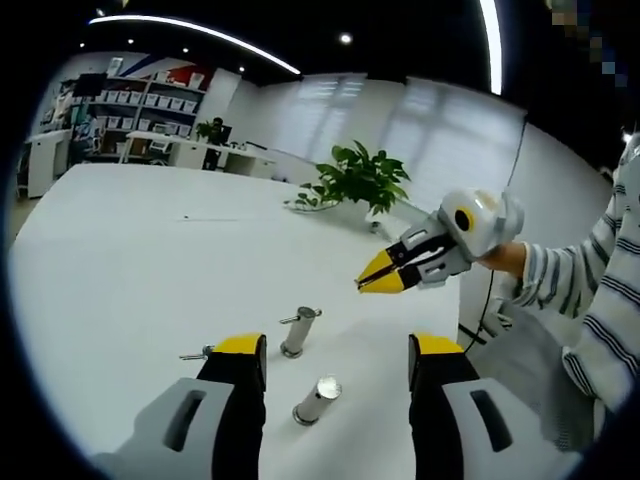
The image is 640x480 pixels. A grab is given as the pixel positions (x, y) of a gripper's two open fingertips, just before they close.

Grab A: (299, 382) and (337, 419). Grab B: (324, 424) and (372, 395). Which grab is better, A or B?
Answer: A

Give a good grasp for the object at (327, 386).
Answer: [[296, 388], [336, 416]]

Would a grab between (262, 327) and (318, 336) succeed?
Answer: Yes

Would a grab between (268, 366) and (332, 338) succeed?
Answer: No

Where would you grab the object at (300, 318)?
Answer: [[279, 315], [317, 350]]

